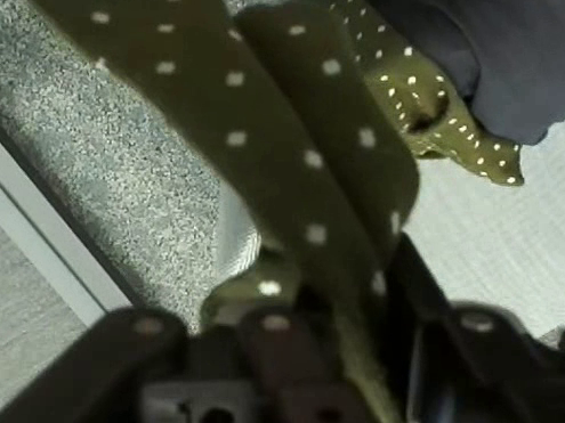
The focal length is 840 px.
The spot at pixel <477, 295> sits 933 mm from the camera.
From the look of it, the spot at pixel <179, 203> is 1369 mm from the camera.
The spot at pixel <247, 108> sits 151 mm from the camera.
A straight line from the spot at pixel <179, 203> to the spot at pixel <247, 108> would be 1229 mm long.
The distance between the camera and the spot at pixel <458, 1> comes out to 420 mm.
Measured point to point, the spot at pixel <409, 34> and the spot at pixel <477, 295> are 561 mm apart.
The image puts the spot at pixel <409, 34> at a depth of 421 mm.
